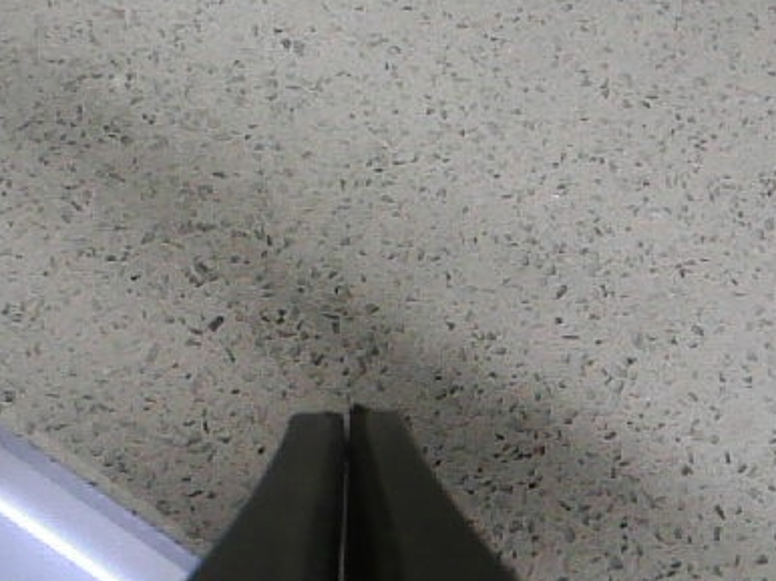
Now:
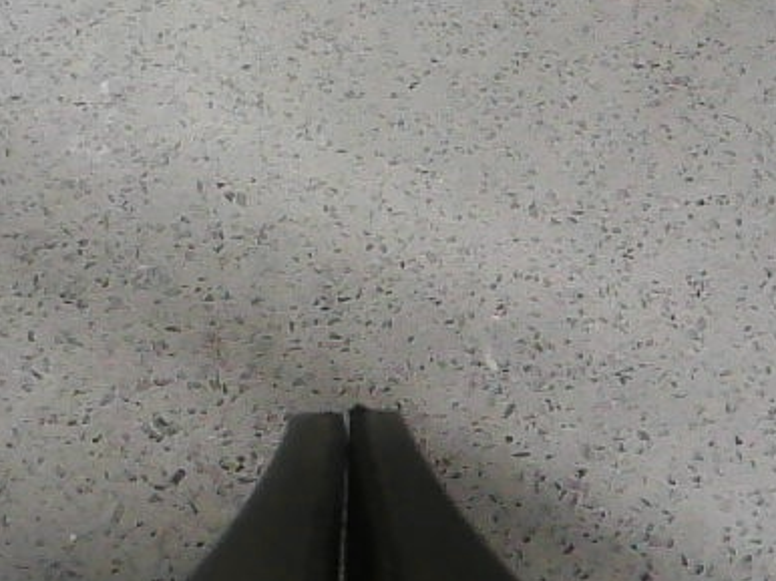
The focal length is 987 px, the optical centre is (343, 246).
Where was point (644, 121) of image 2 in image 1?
[731, 8]
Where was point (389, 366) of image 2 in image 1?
[441, 235]
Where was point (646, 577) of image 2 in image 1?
[686, 470]
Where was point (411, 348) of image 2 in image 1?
[464, 219]
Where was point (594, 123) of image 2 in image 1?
[677, 5]
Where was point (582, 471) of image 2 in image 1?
[630, 359]
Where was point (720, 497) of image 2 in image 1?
[770, 399]
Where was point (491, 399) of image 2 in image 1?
[543, 278]
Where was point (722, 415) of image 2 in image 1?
out of view
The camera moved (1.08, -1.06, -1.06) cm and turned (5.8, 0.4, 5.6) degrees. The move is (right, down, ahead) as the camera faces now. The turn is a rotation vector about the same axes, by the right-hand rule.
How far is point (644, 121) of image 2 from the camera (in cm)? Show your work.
Match in image 1: (731, 8)
Lens distortion: small
Without the rotation = (731, 8) rotated by (-5.8, -0.4, -5.6) degrees = (695, 77)
Parallax in x = 695 - 644 = 51 px
Pixels from centre = 695 - 343 = 352 px
Depth = (focal length × move right - pixels from centre × move ahead) / parallax = (987 × 1.08 - 352 × (-1.06)) / 51 = (1065.96 - (-373.12)) / 51 = 1439.08 / 51 = 28.2 cm
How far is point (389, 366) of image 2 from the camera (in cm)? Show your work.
Match in image 1: (441, 235)
Lens distortion: small
Without the rotation = (441, 235) rotated by (-5.8, -0.4, -5.6) degrees = (438, 326)
Parallax in x = 438 - 389 = 49 px
Pixels from centre = 438 - 343 = 95 px
Depth = (focal length × move right - pixels from centre × move ahead) / parallax = (987 × 1.08 - 95 × (-1.06)) / 49 = (1065.96 - (-100.7)) / 49 = 1166.66 / 49 = 23.8 cm
